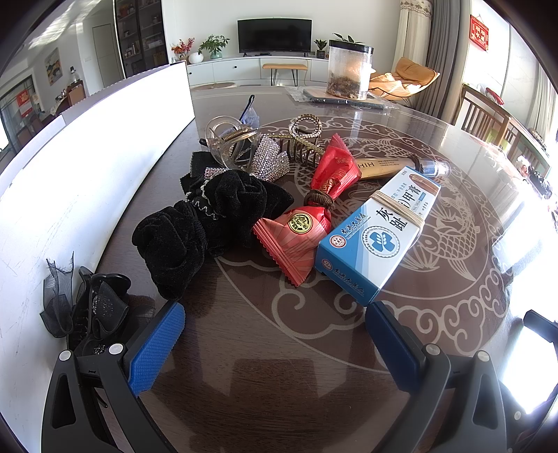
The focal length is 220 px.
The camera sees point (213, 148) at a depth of 13.9 cm.
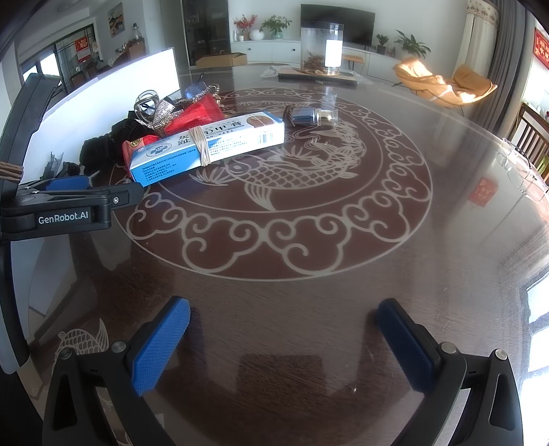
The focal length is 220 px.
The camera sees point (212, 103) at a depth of 22.3 cm.
